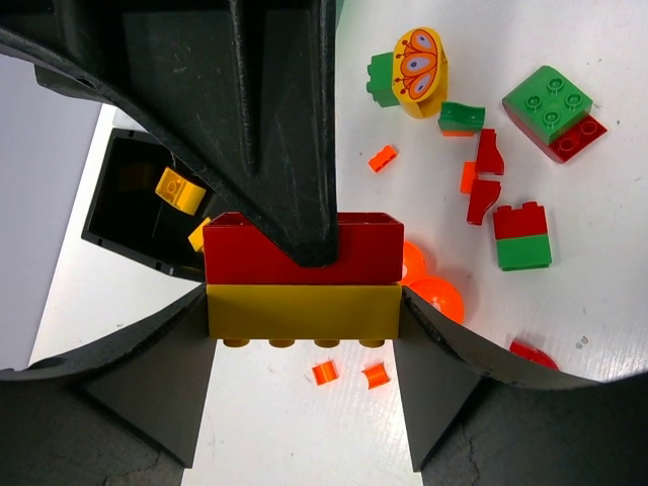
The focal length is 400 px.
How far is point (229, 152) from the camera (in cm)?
11.0
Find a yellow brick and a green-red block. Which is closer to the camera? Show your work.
Yellow brick: pixel (302, 310), depth ~ 12.9 cm
Green-red block: pixel (554, 111), depth ~ 25.2 cm
Depths: 12.9 < 25.2
Answer: yellow brick
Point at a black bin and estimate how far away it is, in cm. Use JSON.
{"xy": [127, 208], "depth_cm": 43.0}
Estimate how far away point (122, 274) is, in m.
0.48
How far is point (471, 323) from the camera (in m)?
0.30
